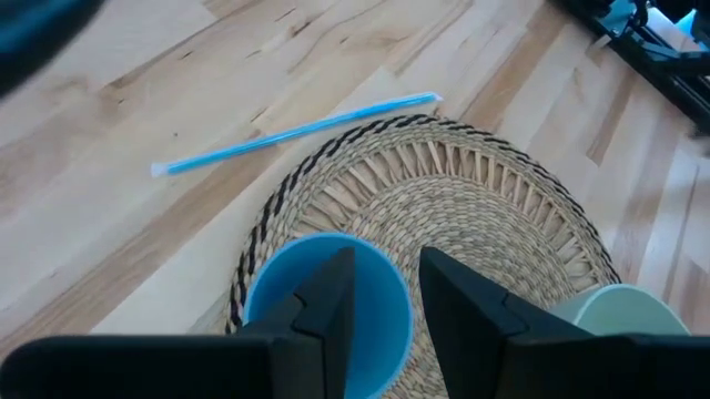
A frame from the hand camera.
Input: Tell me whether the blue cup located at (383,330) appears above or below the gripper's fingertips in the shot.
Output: Below
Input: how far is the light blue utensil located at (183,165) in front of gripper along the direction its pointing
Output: About 0.168 metres
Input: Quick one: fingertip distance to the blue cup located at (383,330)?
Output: About 0.087 metres
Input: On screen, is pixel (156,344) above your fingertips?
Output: No
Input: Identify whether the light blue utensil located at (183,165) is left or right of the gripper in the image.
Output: Left
